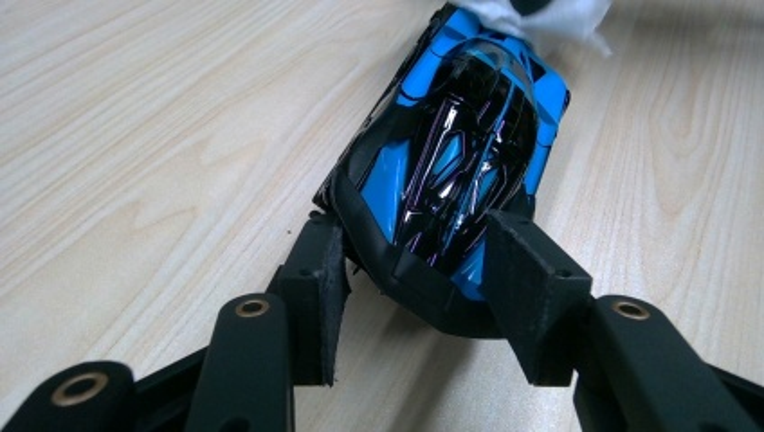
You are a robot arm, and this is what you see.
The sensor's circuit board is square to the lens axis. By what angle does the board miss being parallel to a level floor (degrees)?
Approx. 33 deg
